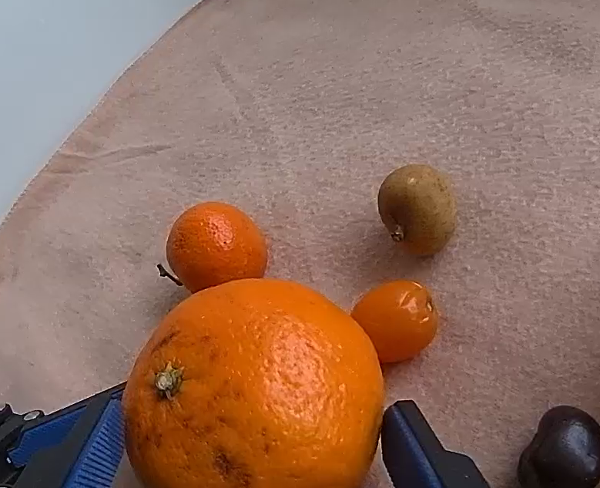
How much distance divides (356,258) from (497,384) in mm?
67

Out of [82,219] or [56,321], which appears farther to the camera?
[82,219]

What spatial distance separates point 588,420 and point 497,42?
167 millimetres

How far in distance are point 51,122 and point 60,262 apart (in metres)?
0.103

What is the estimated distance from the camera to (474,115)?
7.05 inches

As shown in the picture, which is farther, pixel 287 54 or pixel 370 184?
pixel 287 54

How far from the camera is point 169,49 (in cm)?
29.7

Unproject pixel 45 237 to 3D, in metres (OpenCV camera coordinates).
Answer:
(-0.148, -0.006, 0.250)

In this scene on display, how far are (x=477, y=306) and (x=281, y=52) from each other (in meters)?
0.179

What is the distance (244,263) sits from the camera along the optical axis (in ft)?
0.535

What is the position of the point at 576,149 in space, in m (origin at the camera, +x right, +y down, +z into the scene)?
(0.102, -0.036, 0.151)

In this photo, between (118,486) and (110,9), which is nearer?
(118,486)

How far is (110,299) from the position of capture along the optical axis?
20.4 centimetres

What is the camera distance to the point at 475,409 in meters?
0.126

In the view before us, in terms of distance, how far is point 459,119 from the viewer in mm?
181

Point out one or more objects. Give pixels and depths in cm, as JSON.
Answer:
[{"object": "big orange", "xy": [254, 403], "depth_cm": 9.7}, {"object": "pink towel", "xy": [477, 91], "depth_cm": 18.4}]

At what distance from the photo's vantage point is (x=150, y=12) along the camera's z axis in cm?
29.1

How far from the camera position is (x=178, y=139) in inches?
9.73
